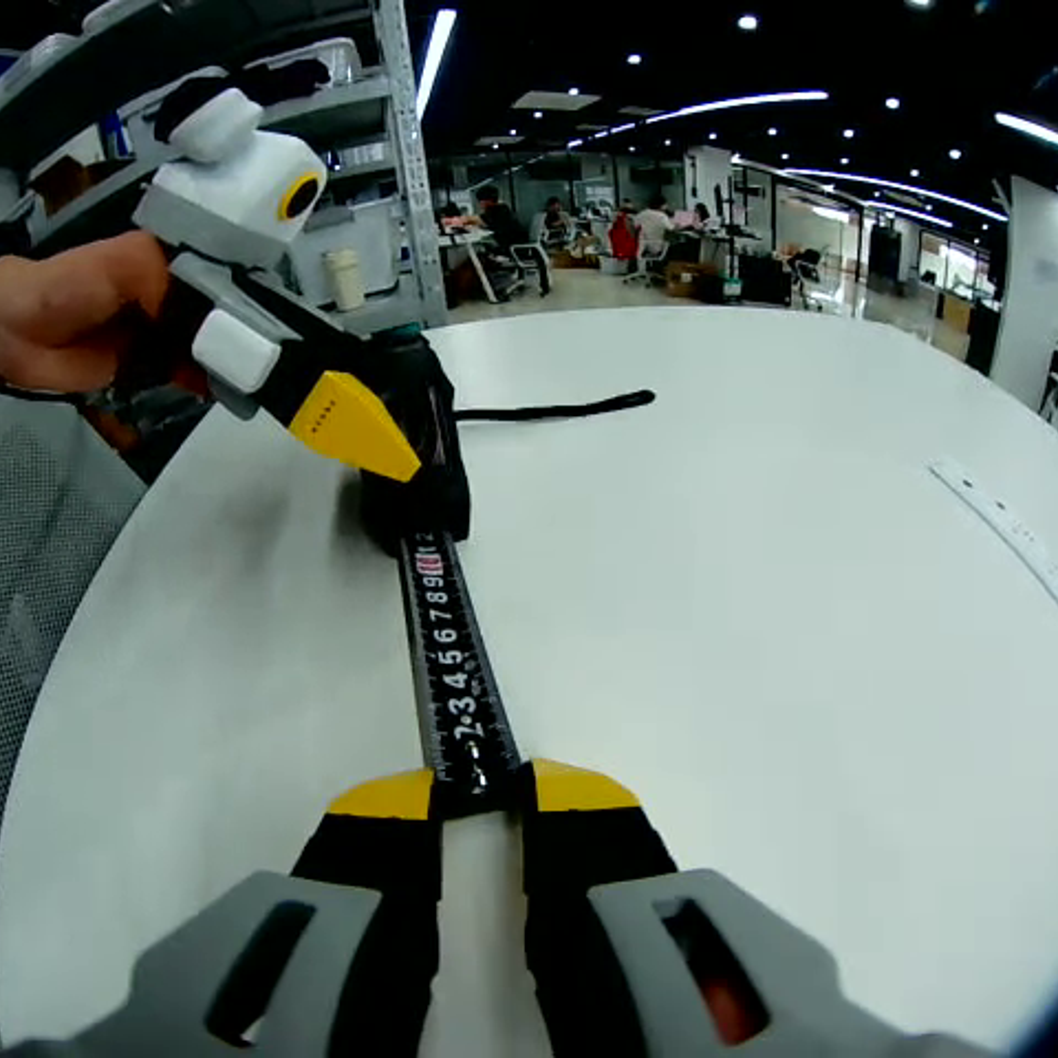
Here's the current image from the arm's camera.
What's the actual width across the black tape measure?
Just about 2.3 cm.
